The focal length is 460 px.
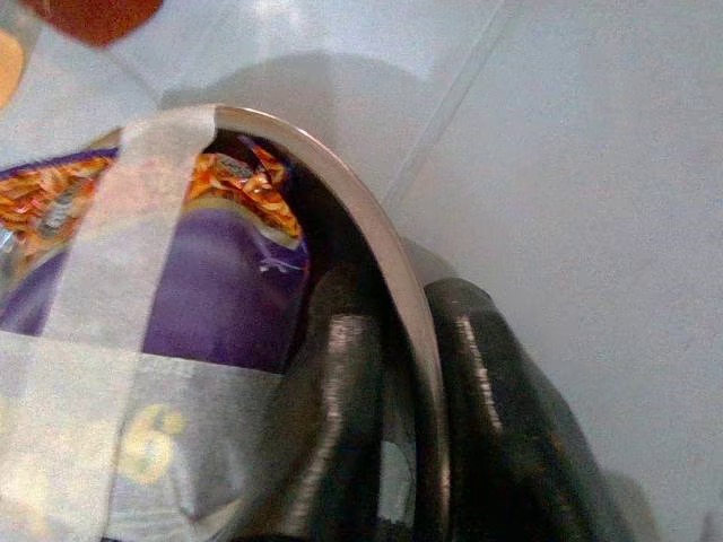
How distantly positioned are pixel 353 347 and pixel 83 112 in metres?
0.170

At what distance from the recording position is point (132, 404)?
8.7cm

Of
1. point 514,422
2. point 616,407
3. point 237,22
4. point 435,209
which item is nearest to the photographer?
point 514,422

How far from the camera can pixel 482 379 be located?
0.061 metres

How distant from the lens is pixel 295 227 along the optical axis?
0.109 metres

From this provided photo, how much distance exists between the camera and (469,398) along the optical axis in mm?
61

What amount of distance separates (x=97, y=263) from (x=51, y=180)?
0.098ft

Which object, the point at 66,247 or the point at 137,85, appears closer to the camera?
the point at 66,247

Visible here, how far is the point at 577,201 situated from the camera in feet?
0.330

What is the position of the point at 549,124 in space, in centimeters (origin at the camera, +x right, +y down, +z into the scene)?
(4.4, -3.3, 10.7)

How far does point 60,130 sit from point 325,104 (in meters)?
0.119

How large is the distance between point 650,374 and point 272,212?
3.39 inches

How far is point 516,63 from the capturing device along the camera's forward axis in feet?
0.372

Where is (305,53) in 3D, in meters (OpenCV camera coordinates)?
(-0.017, -0.065, 0.138)

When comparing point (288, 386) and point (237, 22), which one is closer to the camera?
point (288, 386)

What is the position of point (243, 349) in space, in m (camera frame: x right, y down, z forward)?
(-0.024, 0.017, 0.094)

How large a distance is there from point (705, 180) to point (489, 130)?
0.152 ft

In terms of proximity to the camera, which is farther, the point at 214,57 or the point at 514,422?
the point at 214,57

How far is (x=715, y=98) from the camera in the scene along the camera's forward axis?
0.095 m

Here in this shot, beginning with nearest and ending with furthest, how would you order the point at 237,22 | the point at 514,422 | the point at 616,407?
the point at 514,422, the point at 616,407, the point at 237,22

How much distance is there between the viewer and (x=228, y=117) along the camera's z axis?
111 millimetres

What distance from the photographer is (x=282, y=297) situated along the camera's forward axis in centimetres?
10.3
